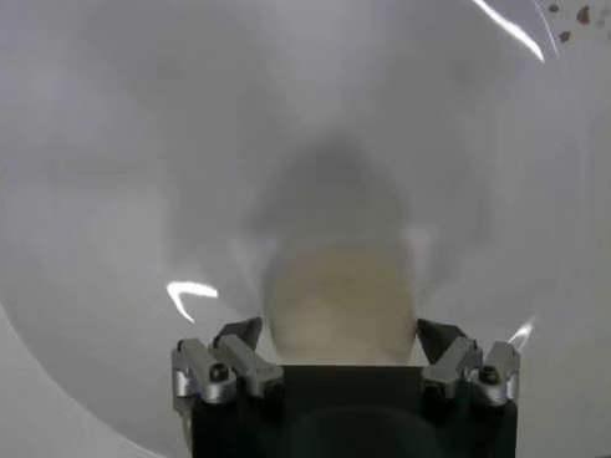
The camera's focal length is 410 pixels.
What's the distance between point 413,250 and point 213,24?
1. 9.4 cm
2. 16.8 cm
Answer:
2. 16.8 cm
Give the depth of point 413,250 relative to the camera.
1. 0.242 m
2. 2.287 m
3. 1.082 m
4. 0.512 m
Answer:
1. 0.242 m
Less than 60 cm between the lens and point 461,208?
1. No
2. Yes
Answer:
2. Yes
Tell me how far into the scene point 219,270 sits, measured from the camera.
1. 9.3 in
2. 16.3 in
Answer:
1. 9.3 in
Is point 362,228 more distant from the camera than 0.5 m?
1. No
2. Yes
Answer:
1. No
